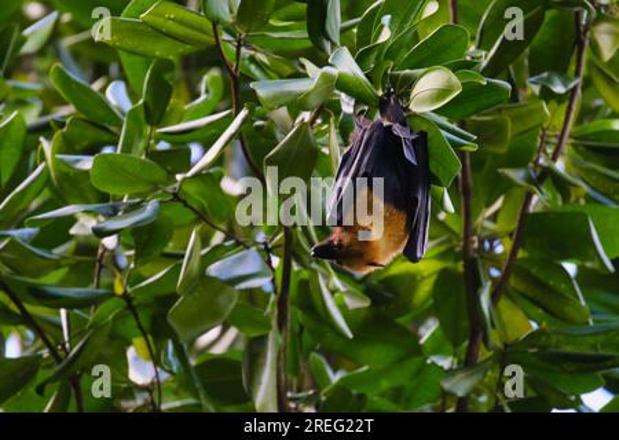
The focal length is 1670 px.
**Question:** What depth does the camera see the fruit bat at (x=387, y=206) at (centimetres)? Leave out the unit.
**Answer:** 209.1

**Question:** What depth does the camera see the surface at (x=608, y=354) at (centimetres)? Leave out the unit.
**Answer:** 251.1

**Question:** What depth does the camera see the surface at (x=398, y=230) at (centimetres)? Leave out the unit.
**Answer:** 210.9

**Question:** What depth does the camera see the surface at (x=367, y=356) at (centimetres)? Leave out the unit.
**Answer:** 277.6

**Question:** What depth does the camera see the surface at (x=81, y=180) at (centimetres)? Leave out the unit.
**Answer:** 264.5

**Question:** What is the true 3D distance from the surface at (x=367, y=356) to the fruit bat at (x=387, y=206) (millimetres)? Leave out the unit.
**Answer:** 727

